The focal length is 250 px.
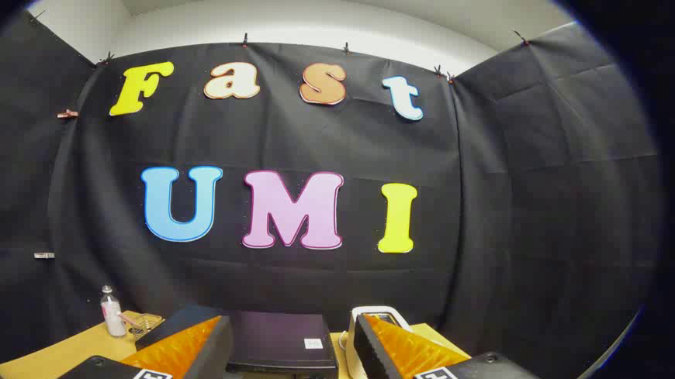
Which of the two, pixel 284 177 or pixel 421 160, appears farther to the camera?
pixel 421 160

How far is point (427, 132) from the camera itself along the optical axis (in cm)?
110.9

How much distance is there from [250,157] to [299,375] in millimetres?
804

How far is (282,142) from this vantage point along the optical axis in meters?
0.919

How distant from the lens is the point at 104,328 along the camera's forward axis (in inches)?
15.99

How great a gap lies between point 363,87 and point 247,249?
0.914 meters

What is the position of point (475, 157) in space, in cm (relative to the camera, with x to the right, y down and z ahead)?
(65.6, -18.4, 106.3)

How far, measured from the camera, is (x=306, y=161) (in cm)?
93.2

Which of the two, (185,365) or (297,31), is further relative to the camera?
(297,31)

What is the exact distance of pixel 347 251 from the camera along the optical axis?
91.6cm

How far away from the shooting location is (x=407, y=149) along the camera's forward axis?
1.060 meters

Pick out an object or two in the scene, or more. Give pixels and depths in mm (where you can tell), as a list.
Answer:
- small clear bottle (111, 311)
- white appliance (356, 364)
- black toaster oven (277, 371): 253 mm
- small dish (143, 325)

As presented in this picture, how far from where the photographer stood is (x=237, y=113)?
2.928 feet

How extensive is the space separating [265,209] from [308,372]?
0.678 metres

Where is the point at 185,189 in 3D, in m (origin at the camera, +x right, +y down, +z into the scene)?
(-0.539, -0.011, 0.797)

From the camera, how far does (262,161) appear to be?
0.890 m

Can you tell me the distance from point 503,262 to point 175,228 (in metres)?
1.306

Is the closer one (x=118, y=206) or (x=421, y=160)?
(x=118, y=206)
